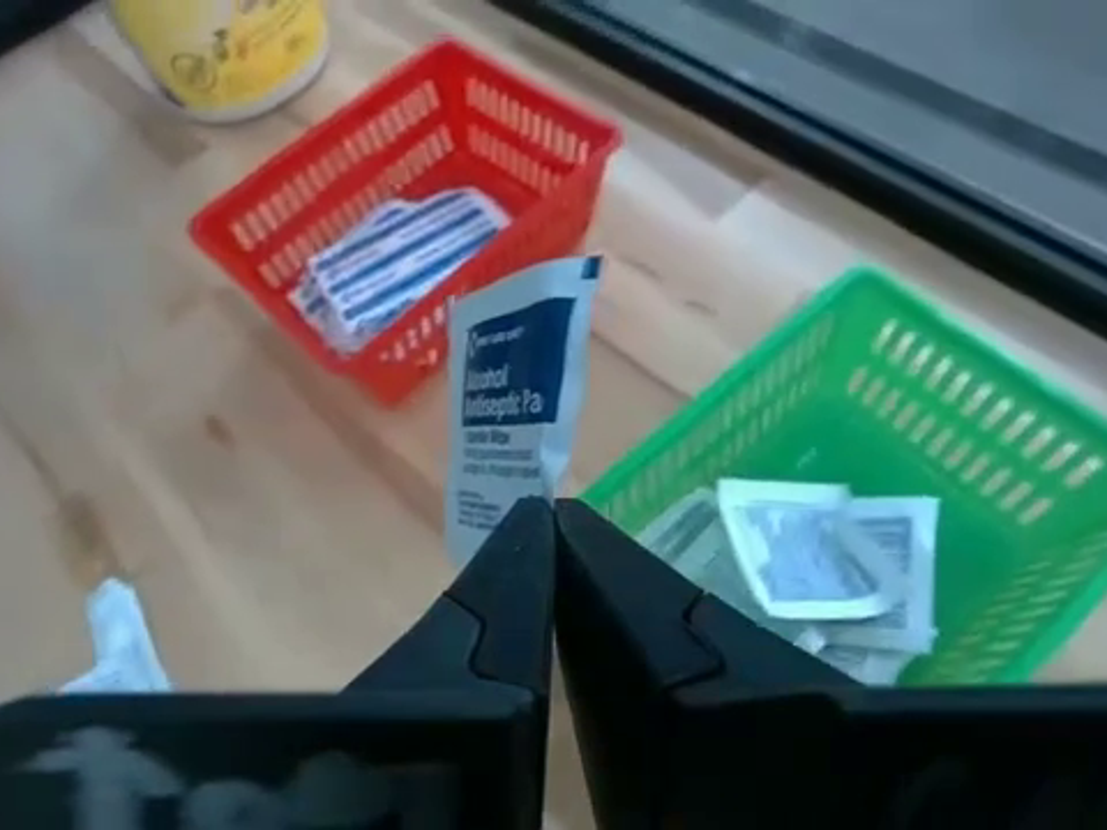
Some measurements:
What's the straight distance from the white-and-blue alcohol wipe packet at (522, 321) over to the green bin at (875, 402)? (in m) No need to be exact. about 0.21 m
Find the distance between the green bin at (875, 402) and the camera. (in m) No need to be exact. about 0.28 m
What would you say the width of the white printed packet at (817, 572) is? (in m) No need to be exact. about 0.04 m
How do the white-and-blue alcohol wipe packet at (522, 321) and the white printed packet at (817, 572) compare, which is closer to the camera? the white-and-blue alcohol wipe packet
